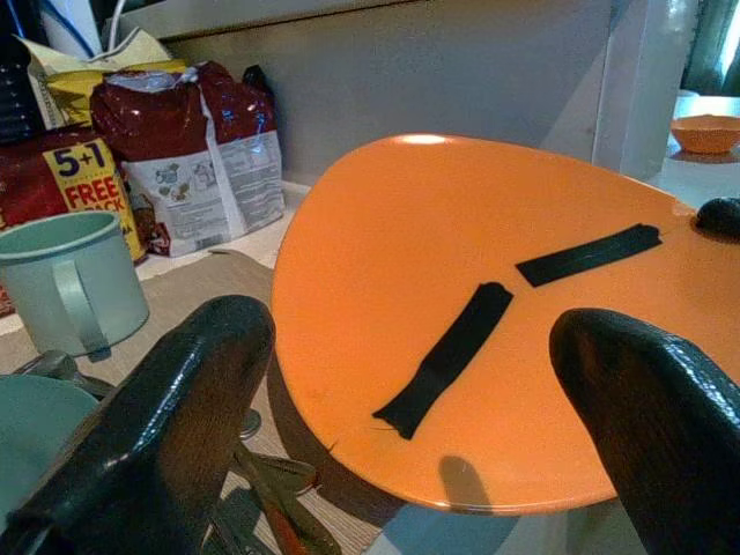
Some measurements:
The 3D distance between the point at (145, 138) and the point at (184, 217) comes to 3.1 inches.
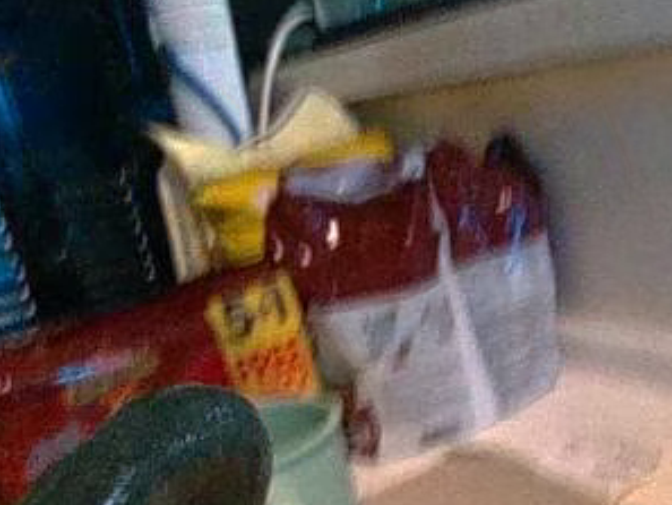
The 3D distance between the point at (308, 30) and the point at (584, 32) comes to 14.2 inches.
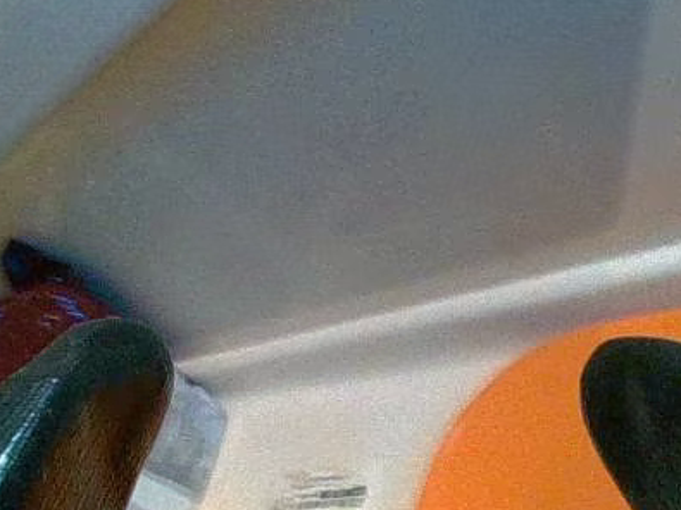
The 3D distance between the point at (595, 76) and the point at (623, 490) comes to 5.7 inches.
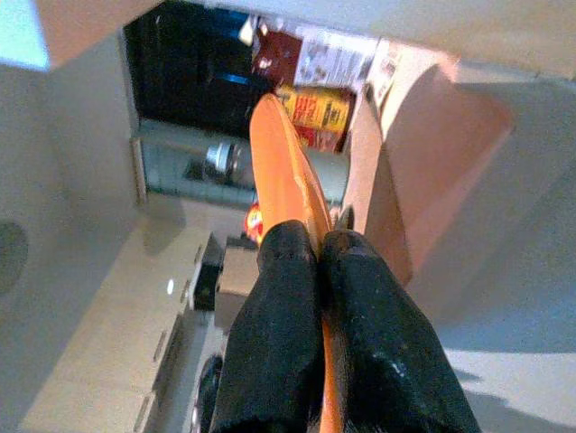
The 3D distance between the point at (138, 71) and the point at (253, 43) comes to 14.2 inches.
